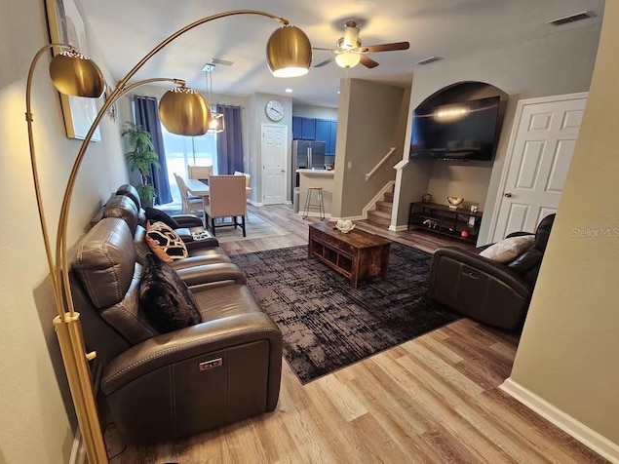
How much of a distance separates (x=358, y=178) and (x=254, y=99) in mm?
3178

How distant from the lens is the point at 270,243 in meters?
4.41

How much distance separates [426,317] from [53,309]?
257 centimetres

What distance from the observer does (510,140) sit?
3.77m

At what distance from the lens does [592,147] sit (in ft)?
4.50

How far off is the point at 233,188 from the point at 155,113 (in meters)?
3.54

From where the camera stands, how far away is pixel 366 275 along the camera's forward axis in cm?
312

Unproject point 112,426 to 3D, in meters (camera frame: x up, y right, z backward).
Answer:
(-1.00, -1.02, -1.45)

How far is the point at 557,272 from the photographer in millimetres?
1530

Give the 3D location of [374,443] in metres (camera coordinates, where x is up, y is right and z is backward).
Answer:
(-1.07, 0.33, -1.43)

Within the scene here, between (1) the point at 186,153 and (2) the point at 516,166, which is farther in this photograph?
(1) the point at 186,153

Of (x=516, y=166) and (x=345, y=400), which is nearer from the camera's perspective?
(x=345, y=400)

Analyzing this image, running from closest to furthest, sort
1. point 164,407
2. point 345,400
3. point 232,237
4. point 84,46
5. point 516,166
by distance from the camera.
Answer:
point 164,407 < point 345,400 < point 84,46 < point 516,166 < point 232,237

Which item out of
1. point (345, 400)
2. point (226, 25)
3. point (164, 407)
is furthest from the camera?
point (226, 25)

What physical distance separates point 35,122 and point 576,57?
4755 millimetres

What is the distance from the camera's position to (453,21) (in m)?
2.93

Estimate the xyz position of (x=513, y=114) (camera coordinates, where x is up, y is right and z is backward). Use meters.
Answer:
(1.55, 2.69, -3.72)

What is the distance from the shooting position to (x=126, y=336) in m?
1.21

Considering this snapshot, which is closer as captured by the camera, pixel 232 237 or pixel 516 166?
pixel 516 166

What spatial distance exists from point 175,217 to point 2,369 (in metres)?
3.00

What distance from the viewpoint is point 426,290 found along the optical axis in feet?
9.81

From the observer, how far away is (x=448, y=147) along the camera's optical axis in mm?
4448

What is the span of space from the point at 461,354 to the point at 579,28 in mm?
3678
